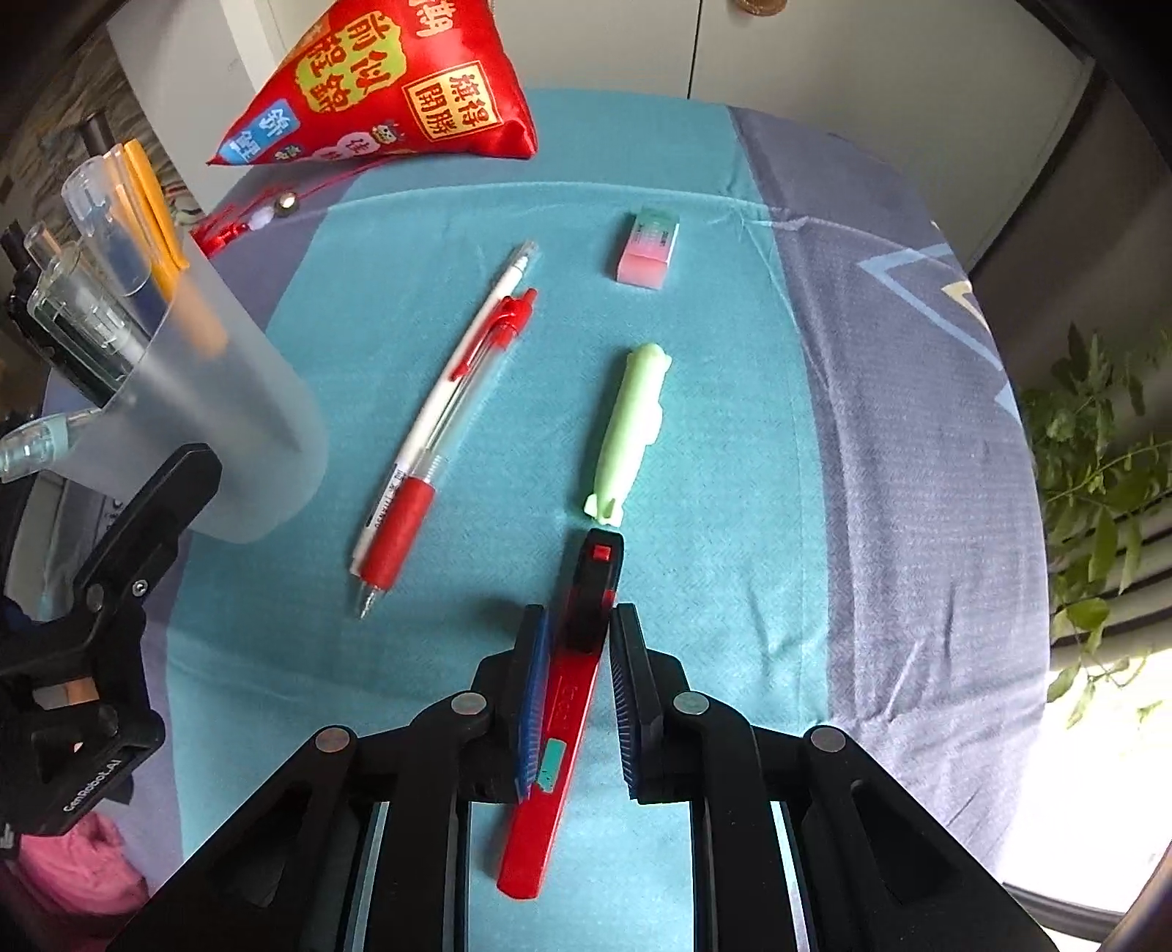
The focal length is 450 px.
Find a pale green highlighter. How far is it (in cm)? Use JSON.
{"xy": [631, 433], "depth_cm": 13.9}
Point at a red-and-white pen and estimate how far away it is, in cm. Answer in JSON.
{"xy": [447, 433], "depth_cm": 14.8}
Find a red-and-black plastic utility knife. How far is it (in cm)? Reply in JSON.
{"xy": [568, 685], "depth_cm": 11.9}
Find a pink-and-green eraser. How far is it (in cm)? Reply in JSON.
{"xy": [649, 246], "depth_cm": 16.8}
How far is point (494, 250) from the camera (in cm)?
18.0
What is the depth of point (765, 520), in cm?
14.1
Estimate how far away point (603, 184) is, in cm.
19.5
